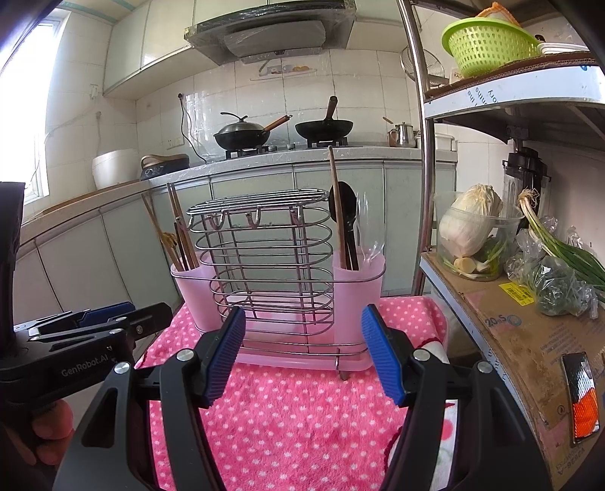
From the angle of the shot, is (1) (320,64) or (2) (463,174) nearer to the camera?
(2) (463,174)

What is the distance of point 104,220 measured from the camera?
71.2 centimetres

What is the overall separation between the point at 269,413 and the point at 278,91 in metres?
1.662

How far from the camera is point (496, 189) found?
2.072ft

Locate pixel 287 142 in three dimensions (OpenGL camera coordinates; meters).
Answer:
(-0.103, 0.716, -1.442)

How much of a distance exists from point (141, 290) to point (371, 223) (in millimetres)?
1177

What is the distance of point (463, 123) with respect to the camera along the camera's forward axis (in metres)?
0.412

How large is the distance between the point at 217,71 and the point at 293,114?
2.262 feet

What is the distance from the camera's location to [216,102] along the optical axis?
133.8 cm

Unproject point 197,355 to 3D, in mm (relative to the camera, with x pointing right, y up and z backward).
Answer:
(-44, -44, -82)

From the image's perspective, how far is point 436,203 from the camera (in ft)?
1.598

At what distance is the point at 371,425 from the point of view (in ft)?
0.685

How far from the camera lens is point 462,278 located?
0.418m

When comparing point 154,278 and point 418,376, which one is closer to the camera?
point 418,376

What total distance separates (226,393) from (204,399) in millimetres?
265

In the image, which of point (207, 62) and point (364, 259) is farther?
point (207, 62)

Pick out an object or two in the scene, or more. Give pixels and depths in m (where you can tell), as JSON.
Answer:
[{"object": "dark spoon", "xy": [346, 205], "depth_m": 0.266}, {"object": "cardboard box", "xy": [529, 340]}]

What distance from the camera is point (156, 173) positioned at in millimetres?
1006
